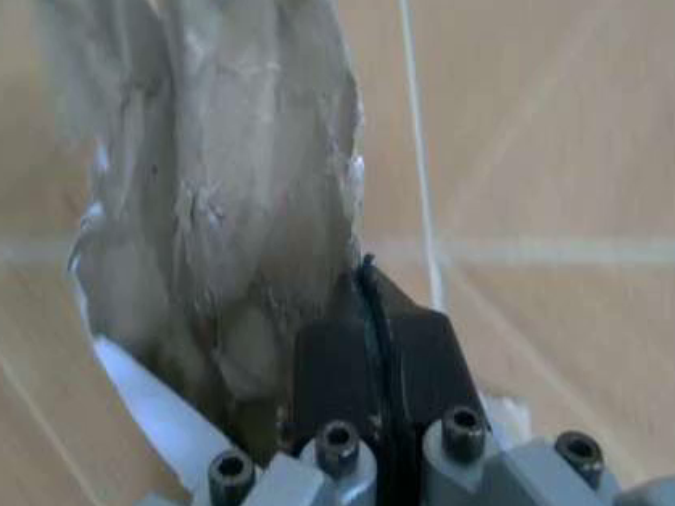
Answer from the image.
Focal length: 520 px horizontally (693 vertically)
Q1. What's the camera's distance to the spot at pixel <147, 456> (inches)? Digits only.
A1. 7.7

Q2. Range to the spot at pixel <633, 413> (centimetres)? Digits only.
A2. 22.7

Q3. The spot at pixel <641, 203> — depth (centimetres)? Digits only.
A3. 26.1

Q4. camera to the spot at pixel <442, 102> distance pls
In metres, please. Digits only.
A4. 0.264

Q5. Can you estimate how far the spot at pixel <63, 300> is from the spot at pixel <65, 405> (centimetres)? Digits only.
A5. 3.3

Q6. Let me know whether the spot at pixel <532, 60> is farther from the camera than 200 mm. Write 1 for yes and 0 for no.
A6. 1

